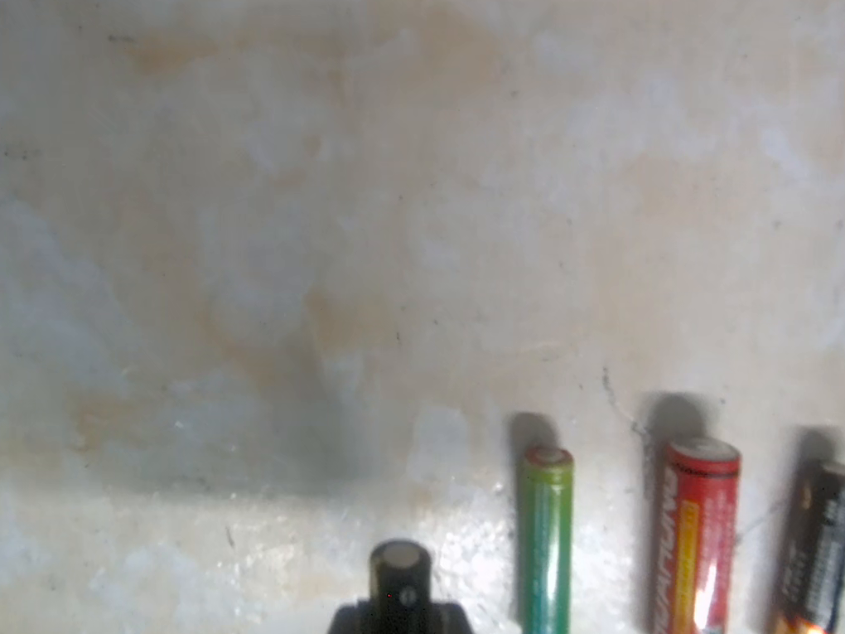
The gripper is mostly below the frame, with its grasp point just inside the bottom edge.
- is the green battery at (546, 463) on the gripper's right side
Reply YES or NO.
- YES
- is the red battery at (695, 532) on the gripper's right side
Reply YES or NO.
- YES
